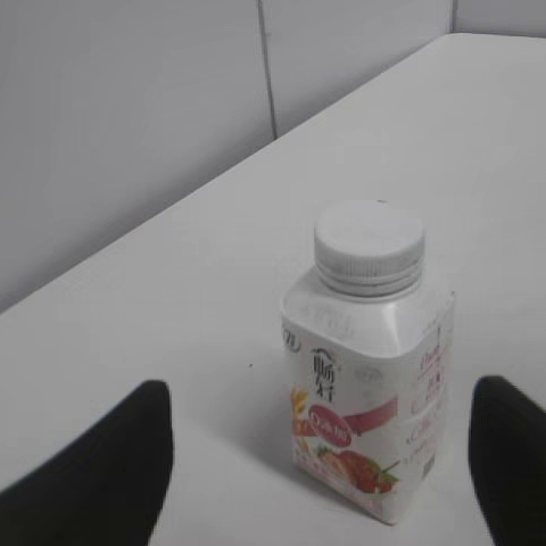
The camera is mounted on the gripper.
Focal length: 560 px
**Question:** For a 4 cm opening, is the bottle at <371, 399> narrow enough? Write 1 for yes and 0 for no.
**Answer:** 0

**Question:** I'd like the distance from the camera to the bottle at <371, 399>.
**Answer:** Roughly 19.7 cm.

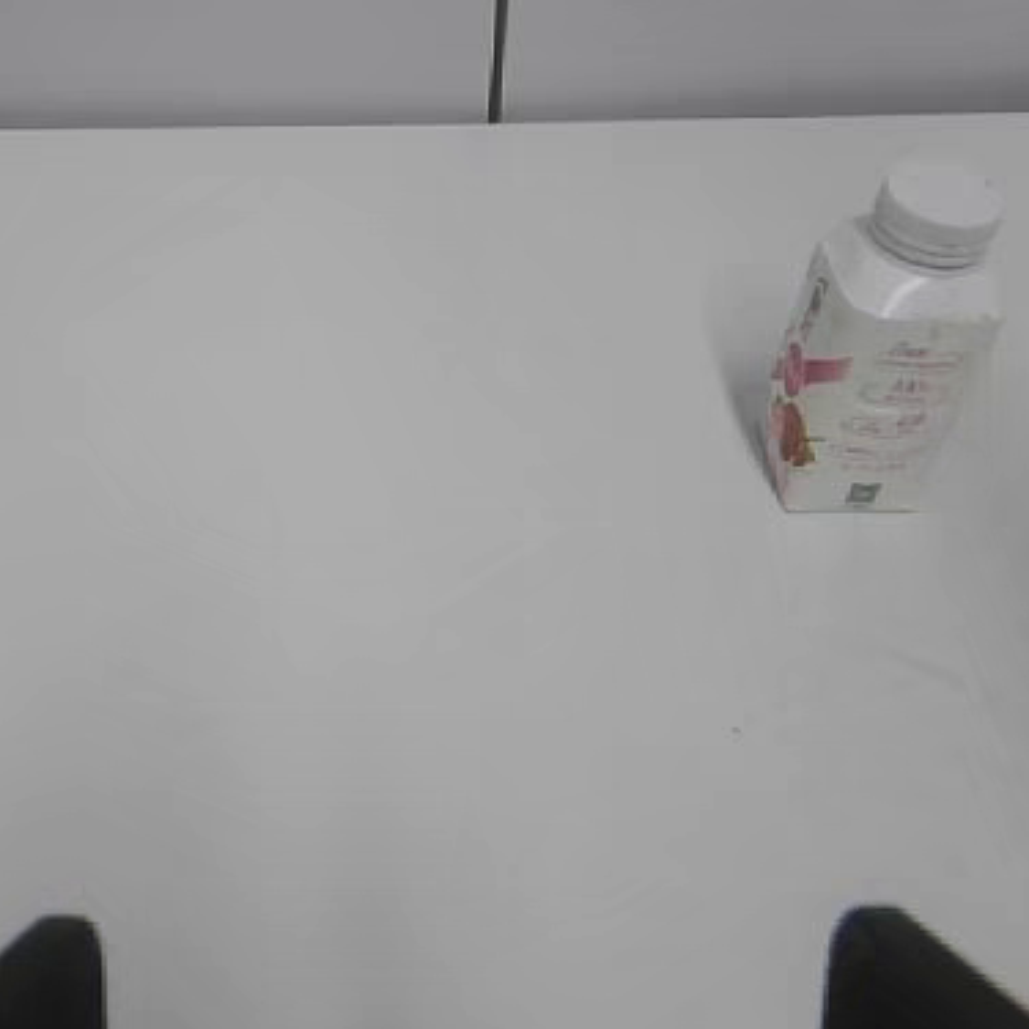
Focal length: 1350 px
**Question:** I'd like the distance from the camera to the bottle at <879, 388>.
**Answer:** Roughly 46.4 cm.

